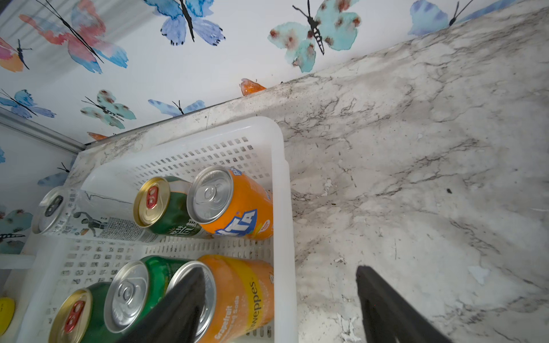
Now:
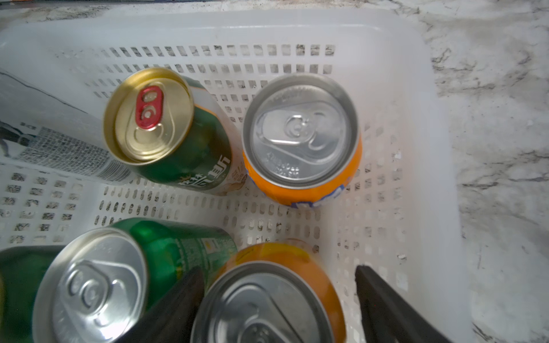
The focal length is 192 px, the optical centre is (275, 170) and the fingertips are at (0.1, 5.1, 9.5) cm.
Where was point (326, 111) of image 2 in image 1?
[221, 182]
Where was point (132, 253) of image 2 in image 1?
[144, 271]
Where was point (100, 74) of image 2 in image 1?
[138, 179]
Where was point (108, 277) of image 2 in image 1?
[134, 284]
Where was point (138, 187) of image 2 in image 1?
[165, 243]
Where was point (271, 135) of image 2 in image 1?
[199, 199]
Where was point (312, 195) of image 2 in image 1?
[220, 225]
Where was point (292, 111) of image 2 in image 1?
[208, 186]
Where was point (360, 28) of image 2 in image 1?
[250, 128]
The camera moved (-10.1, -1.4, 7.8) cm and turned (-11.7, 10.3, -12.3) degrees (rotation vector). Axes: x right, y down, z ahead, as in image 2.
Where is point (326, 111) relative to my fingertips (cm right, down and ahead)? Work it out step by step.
In image 1: (221, 182)
Lens distortion: small
Without the rotation = (221, 182) rotated by (11.7, -10.3, 12.3) degrees = (183, 125)
Shift in x = 183 − 326 = -143 px
Pixels from centre = 183 − 275 = -92 px
Depth = (focal length × move right − pixels from centre × move ahead) ÷ shift = (192 × (-10.1) − (-92) × 7.8) ÷ (-143) = (-1939.2 − (-717.6)) ÷ (-143) = -1221.6 ÷ (-143) = 8.5 cm
Right of the camera ≈ 2.3 cm
Down from the camera ≈ -2.4 cm
From the fingertips = (right, down, depth) − fingertips = (2.3, -2.4, 8.5) − (0.1, 5.1, 9.5) = (2.2, -7.5, -1.0) cm
Would the fingertips close on that exact spot? no
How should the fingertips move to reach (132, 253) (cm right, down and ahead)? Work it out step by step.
In image 1: (144, 271)
Lens distortion: small, but non-square pixels can throw off triangulation
Estimated depth ≈ 8.7 cm
Right of the camera ≈ -6.5 cm
Down from the camera ≈ 3.5 cm
From the fingertips = (right, down, depth) − fingertips = (-6.5, 3.5, 8.7) − (0.1, 5.1, 9.5) = (-6.6, -1.6, -0.8) cm
Would the fingertips close on that exact spot? no
